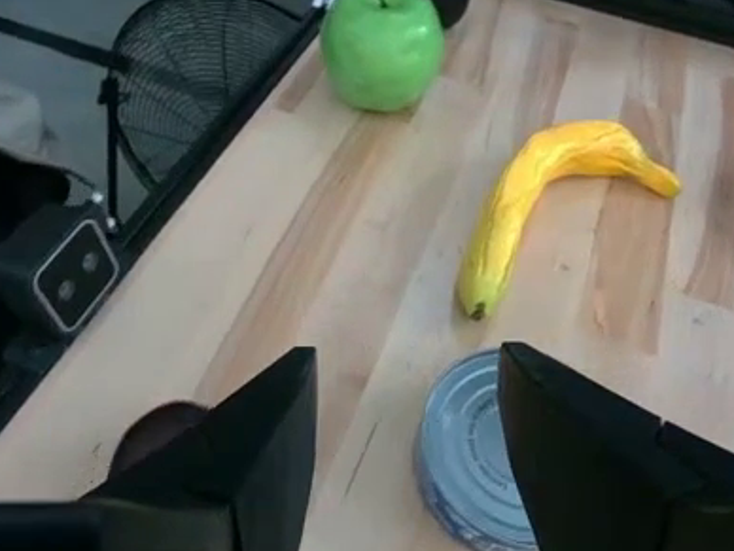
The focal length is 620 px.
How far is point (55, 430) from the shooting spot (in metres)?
0.272

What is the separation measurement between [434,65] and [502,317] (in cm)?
16.9

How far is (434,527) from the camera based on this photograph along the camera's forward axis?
0.261 meters

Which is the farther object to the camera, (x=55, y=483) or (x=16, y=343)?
(x=16, y=343)

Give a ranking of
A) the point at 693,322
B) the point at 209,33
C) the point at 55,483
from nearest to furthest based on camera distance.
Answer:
the point at 55,483
the point at 693,322
the point at 209,33

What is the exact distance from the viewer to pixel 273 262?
13.27 inches

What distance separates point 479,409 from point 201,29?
951 mm

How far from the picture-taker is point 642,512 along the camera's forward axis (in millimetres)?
63

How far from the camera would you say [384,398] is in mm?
294

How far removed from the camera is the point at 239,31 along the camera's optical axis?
0.998 meters

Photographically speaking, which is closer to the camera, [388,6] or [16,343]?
[16,343]

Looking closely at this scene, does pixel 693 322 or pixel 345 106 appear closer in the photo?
pixel 693 322

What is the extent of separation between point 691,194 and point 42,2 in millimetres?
2131

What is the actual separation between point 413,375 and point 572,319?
0.311 feet

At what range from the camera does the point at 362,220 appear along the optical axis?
0.360 metres

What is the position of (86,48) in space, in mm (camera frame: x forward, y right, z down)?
(1777, -819, -663)

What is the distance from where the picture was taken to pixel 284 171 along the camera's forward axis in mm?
379

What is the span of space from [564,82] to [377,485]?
0.333 meters

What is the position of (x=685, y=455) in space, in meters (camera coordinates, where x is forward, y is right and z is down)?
(0.066, 0.034, 0.019)

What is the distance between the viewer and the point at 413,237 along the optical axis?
0.355 m

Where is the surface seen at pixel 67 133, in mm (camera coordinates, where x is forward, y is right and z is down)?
(1566, -769, -364)

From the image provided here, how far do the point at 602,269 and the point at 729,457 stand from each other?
0.990ft

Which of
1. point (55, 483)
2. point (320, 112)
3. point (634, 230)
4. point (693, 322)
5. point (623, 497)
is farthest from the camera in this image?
point (320, 112)
